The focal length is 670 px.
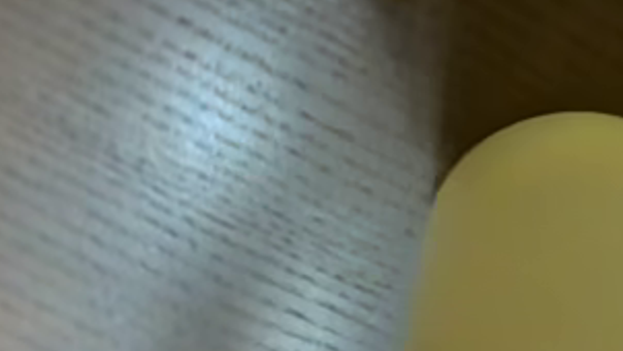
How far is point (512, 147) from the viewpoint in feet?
0.431

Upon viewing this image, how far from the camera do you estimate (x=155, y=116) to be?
0.143 m

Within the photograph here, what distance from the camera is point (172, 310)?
0.545ft

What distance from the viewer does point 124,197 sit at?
15.3cm

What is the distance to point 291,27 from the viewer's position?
0.131 meters

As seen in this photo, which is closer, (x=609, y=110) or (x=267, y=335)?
(x=609, y=110)

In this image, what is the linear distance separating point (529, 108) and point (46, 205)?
10.9 cm

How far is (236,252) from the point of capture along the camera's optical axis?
15.6cm

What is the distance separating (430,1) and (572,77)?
3.2cm

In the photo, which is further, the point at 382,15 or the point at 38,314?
the point at 38,314

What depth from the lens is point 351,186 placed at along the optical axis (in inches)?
5.71

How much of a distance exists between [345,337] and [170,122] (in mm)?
67

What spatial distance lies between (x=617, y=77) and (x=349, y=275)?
7.2 cm

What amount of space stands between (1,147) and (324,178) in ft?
0.235

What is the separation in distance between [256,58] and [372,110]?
0.083 ft

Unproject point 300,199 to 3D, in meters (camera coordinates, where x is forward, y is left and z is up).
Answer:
(0.148, 0.002, -0.005)

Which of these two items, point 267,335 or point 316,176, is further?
point 267,335

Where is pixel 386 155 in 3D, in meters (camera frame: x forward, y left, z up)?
(0.141, -0.016, 0.004)

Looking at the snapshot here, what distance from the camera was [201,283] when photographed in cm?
16.2

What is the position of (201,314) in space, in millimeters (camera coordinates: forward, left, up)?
(166, 27, -34)

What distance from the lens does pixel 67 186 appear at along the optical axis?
15.3 cm
